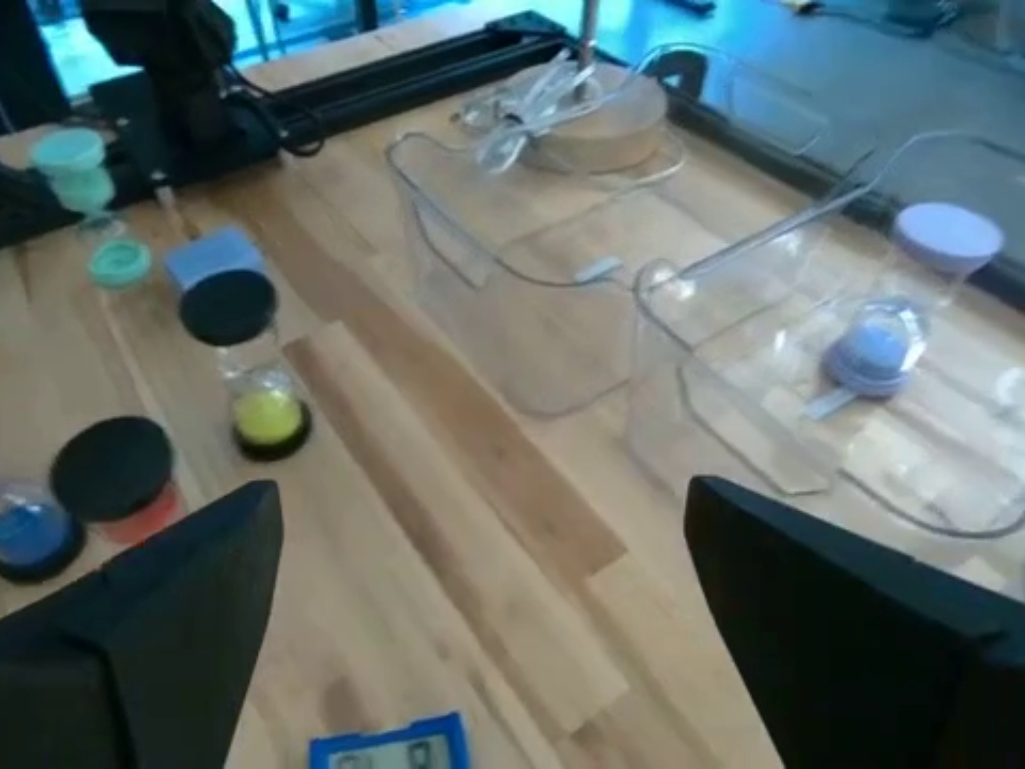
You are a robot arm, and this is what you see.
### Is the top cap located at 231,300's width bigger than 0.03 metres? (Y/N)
Y

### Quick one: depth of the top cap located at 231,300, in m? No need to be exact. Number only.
0.33

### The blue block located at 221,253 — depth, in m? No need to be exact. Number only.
0.47

